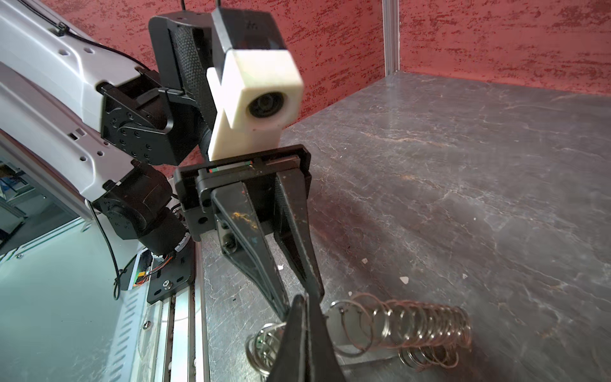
depth from camera for pixel column 232, row 95
No need to be exact.
Answer:
4 inches
depth from camera for pixel column 414, row 89
No need to be exact.
Answer:
23 inches
depth from camera for pixel column 239, row 180
No need to be exact.
Answer:
6 inches
depth from camera for pixel column 416, row 66
No need to be exact.
Answer:
27 inches
depth from camera for pixel column 65, row 351
No need to be exact.
Answer:
12 inches
